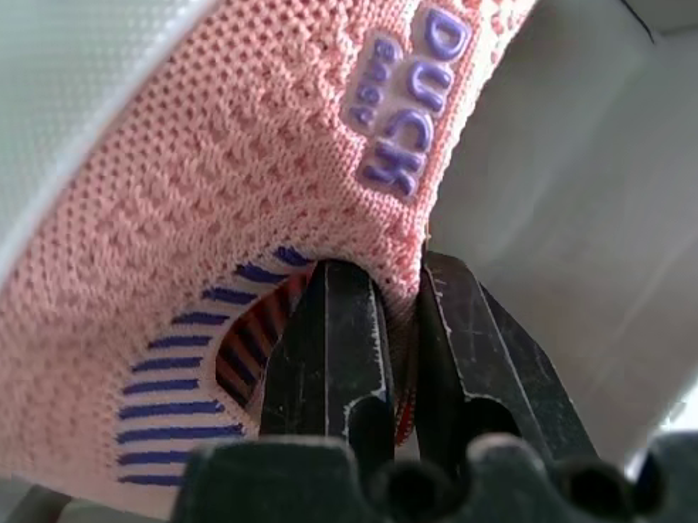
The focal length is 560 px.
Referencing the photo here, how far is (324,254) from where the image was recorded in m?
0.082

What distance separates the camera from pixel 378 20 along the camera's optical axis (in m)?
0.071

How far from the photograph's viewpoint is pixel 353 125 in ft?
0.240

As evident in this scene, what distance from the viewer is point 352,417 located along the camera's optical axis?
61 mm

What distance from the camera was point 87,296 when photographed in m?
0.077

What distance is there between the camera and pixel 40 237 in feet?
0.239

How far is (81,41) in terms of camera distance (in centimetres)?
7.0

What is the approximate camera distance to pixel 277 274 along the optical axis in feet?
0.279

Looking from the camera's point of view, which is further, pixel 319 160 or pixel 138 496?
pixel 138 496

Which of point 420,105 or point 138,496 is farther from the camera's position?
point 138,496

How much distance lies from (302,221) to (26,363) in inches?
1.75

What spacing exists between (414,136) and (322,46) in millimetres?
17

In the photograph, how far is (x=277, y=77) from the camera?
69mm

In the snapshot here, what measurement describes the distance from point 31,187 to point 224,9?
0.111ft

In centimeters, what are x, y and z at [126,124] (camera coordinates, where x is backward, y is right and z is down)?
(-7.0, -2.8, -1.8)

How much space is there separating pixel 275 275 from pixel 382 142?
2.6 centimetres

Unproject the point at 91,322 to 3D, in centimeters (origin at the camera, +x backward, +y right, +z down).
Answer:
(-7.9, -3.7, 0.9)

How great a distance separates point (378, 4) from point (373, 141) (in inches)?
0.68

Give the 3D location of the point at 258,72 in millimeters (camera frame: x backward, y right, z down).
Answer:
(-69, -11, -23)

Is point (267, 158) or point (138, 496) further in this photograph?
point (138, 496)
